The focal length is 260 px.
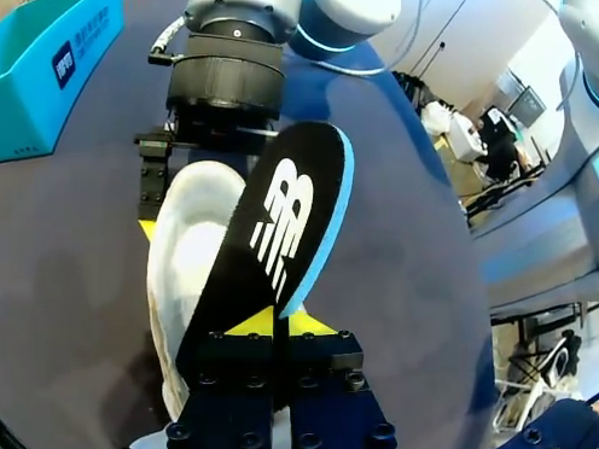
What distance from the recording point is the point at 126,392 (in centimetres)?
15.5

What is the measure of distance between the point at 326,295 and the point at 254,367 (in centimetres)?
19.3

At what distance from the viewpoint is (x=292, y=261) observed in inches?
3.97

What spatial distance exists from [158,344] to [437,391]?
339 mm

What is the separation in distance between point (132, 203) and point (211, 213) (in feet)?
0.444

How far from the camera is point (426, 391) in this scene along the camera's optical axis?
0.822 feet

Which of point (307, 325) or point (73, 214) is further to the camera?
point (73, 214)

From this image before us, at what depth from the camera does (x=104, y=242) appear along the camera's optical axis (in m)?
0.200

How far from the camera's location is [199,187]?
0.471ft

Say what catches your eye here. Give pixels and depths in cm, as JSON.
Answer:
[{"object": "insole", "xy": [285, 216], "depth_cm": 10.7}, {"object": "shoe", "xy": [184, 264], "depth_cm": 15.9}]

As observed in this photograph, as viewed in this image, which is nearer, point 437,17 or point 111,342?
point 111,342

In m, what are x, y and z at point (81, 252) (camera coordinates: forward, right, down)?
(0.186, -0.217, 0.033)

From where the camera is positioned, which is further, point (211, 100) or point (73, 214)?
point (73, 214)

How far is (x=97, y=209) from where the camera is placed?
208mm

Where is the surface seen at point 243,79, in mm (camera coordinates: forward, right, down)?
(107, -26, -70)

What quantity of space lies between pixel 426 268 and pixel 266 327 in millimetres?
297

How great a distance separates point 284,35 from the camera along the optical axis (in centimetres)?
16.5

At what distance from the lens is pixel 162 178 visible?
17.5 cm
